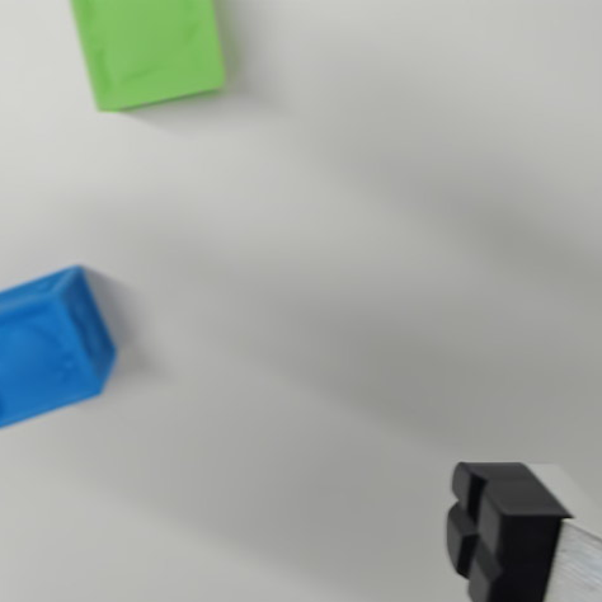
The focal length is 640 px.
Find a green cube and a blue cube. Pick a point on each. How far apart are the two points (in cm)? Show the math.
Green cube: pixel (151, 50), depth ≈ 25.7 cm
Blue cube: pixel (33, 346), depth ≈ 28.9 cm
Gap across the image ≈ 13.2 cm
Depth gap = 28.9 − 25.7 = 3.2 cm
Total distance = √(gap across the image² + depth gap²) = √(13.2² + 3.2²) = 13.6 cm
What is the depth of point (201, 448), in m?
0.360
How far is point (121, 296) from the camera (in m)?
0.336
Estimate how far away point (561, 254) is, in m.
0.329
